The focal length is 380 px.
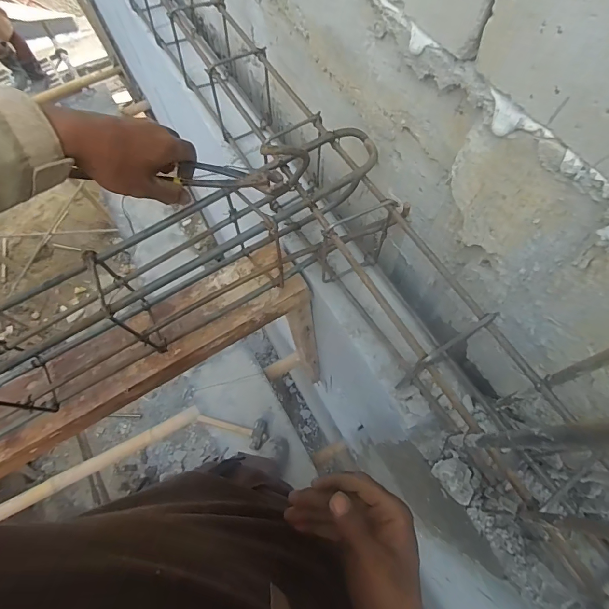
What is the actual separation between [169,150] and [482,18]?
0.29 meters

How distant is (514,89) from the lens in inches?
11.10

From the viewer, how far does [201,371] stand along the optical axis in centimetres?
160.7

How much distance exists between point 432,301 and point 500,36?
0.34m

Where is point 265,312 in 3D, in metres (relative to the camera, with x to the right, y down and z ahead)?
(-0.058, 0.013, 0.562)

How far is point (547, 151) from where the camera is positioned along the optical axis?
0.28 meters

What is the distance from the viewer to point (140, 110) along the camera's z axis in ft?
7.86

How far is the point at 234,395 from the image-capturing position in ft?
5.25

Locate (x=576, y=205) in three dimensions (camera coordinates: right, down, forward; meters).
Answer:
(0.205, -0.075, 0.284)

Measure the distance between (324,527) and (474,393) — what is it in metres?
0.24

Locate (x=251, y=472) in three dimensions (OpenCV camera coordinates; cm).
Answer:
(-8.1, 25.7, 57.6)

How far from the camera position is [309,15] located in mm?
489

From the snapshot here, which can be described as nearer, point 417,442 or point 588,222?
point 588,222

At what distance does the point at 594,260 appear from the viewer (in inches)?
11.37

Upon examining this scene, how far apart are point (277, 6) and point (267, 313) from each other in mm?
453

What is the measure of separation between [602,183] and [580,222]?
0.122 ft

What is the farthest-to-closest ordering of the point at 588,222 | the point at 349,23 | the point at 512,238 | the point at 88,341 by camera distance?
the point at 88,341 → the point at 349,23 → the point at 512,238 → the point at 588,222

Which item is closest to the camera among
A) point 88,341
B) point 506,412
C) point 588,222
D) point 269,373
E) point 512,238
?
point 588,222

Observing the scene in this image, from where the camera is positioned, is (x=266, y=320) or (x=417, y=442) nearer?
(x=417, y=442)

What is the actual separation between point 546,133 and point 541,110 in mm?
17

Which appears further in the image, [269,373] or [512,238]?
[269,373]

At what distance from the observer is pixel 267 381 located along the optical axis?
5.307ft

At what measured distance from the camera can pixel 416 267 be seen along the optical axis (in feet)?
1.81
